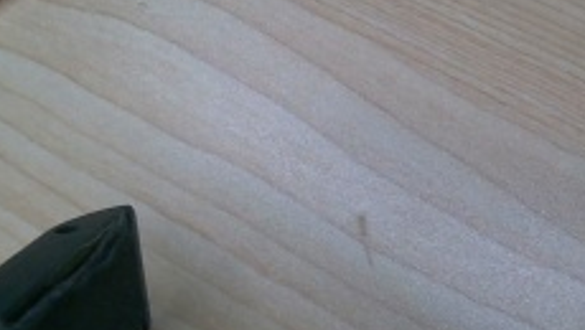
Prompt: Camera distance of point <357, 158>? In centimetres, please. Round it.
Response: Maybe 12 cm.

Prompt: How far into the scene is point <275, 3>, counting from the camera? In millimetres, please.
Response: I'd say 137 mm.

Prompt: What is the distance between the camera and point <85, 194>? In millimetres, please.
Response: Roughly 118 mm.

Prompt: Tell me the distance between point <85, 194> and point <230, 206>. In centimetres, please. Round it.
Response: About 3 cm, straight-line.

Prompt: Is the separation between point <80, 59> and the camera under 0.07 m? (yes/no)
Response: No

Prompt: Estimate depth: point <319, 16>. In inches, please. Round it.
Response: 5 in.

